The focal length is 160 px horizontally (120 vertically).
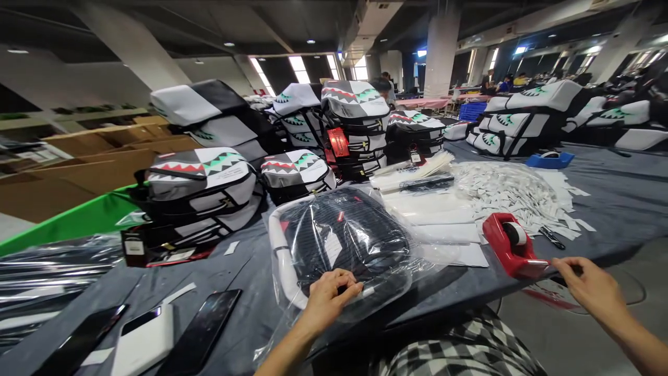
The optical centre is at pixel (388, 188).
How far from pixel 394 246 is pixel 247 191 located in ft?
2.353

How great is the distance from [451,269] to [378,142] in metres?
0.811

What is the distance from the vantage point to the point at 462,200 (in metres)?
0.678

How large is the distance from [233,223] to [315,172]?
1.387 feet

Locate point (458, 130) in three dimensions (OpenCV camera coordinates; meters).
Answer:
(0.599, -0.662, 1.401)

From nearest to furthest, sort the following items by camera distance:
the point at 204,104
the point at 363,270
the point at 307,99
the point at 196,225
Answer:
the point at 363,270, the point at 196,225, the point at 204,104, the point at 307,99

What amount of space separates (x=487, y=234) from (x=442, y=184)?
13.76 inches

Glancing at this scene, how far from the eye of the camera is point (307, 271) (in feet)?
1.303

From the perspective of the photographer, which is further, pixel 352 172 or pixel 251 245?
pixel 352 172

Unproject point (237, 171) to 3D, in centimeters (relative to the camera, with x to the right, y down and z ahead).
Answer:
(-64.9, -10.1, 70.2)

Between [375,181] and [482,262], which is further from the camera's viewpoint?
[375,181]

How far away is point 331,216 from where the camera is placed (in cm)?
51.1

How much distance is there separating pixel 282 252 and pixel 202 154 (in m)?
0.816

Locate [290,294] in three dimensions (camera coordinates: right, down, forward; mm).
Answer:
(-211, 301, 352)

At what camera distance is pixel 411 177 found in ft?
2.831

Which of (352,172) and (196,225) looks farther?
(352,172)

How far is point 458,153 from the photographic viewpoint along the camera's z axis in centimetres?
121.4

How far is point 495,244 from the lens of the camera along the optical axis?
0.500 meters

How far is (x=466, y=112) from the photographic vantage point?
17.285ft

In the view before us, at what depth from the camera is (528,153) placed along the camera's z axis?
44.56 inches

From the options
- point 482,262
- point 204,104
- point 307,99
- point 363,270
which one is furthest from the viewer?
point 307,99

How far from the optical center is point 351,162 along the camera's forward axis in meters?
0.894

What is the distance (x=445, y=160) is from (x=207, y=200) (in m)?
1.032
